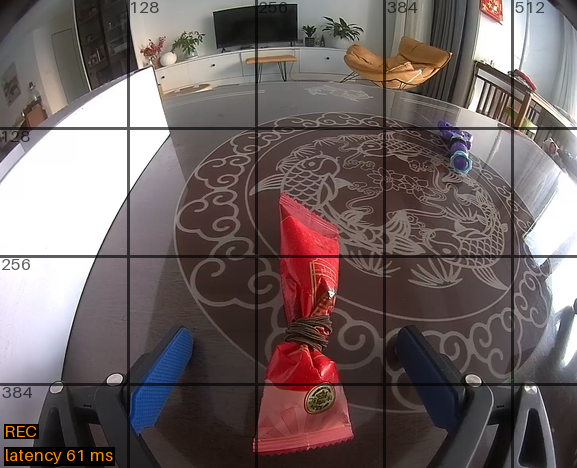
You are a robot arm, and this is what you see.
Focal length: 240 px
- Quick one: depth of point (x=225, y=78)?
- 233cm.
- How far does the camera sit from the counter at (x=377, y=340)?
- 11cm.
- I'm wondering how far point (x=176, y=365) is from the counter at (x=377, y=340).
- 10cm.
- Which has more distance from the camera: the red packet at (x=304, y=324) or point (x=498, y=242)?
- Point (x=498, y=242).
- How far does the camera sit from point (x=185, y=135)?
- 27cm.
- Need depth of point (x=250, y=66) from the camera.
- 222cm.
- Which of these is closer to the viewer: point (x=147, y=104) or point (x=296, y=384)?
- Point (x=296, y=384).
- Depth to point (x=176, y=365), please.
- 9cm.
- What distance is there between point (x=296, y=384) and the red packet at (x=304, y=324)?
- 2cm.
